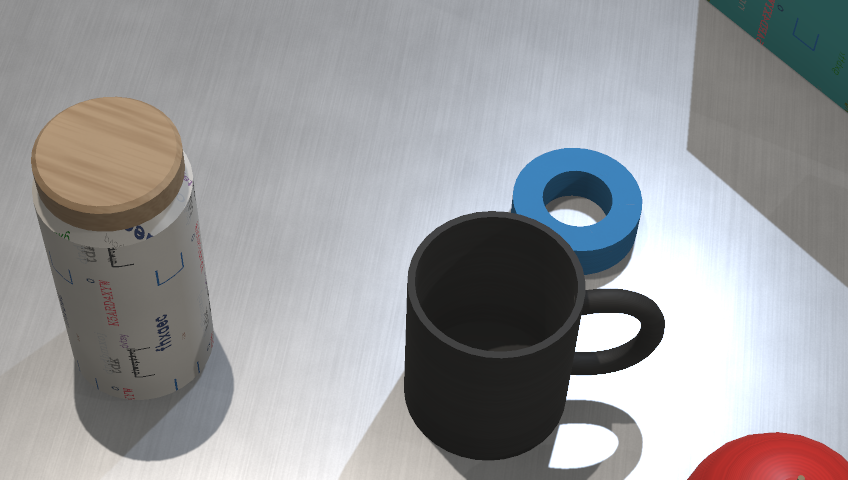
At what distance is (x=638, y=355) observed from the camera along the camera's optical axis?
2.370 ft

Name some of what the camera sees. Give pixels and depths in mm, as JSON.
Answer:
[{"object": "mug", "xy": [501, 309], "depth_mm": 756}]

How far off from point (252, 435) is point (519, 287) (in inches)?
5.12

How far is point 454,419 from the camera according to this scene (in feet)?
2.319

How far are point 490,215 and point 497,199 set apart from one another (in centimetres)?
10.8

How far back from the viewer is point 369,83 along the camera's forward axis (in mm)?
850

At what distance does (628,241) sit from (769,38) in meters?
0.153

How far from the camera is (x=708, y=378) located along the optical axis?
0.755m

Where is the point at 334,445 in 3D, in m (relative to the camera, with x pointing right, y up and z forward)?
(-0.038, -0.087, 0.731)

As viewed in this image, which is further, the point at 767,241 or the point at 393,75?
the point at 393,75

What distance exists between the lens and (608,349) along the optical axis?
73.4 centimetres

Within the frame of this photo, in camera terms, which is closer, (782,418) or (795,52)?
(782,418)

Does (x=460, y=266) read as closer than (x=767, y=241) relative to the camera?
Yes

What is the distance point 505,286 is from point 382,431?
0.081m

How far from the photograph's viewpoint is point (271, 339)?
29.96 inches

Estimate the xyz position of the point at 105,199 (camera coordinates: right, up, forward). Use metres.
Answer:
(-0.117, 0.015, 0.633)

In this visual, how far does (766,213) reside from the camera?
2.655 ft

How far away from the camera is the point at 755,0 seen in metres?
0.857
